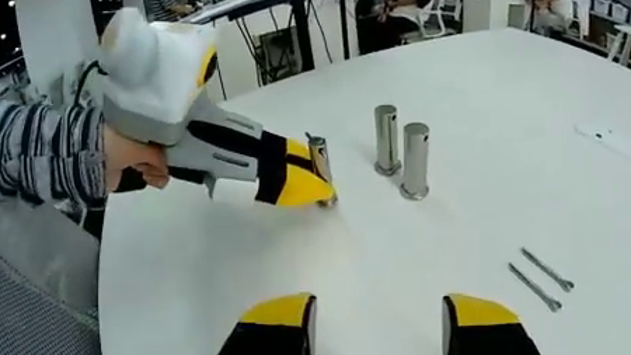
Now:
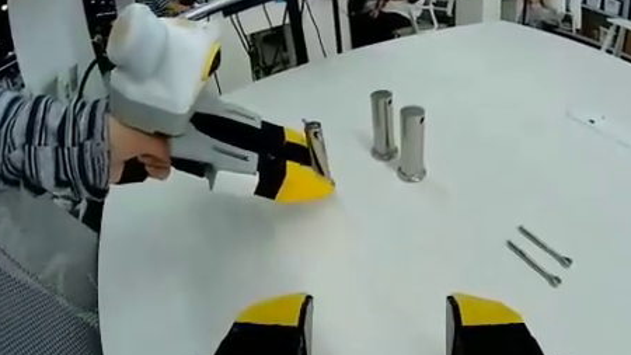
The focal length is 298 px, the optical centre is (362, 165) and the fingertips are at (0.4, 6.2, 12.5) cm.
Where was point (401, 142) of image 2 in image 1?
[404, 158]
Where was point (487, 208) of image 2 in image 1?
[489, 227]
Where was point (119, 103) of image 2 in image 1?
[113, 111]
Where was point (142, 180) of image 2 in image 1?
[141, 188]
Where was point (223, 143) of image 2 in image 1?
[223, 150]
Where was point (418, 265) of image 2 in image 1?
[418, 284]
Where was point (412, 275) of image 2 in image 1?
[412, 293]
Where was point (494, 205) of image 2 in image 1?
[497, 224]
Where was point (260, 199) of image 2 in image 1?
[260, 208]
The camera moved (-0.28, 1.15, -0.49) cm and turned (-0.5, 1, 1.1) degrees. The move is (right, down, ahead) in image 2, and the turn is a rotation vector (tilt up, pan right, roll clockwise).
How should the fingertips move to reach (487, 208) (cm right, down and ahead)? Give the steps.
In image 1: (489, 227)
Lens distortion: too large to triangulate
Depth by eye: about 22.6 cm
Right of the camera: about 10.1 cm
Down from the camera: about 3.5 cm
From the fingertips = (right, down, depth) - fingertips = (10.1, 3.5, 22.6) - (0.4, 6.2, 12.5) = (9.7, -2.7, 10.1) cm
Between the fingers? no
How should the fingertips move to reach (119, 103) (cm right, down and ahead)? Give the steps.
In image 1: (113, 111)
Lens distortion: too large to triangulate
Depth by eye: about 13.1 cm
Right of the camera: about -14.6 cm
Down from the camera: about -3.8 cm
From the fingertips = (right, down, depth) - fingertips = (-14.6, -3.8, 13.1) - (0.4, 6.2, 12.5) = (-15.0, -10.0, 0.6) cm
Between the fingers? no
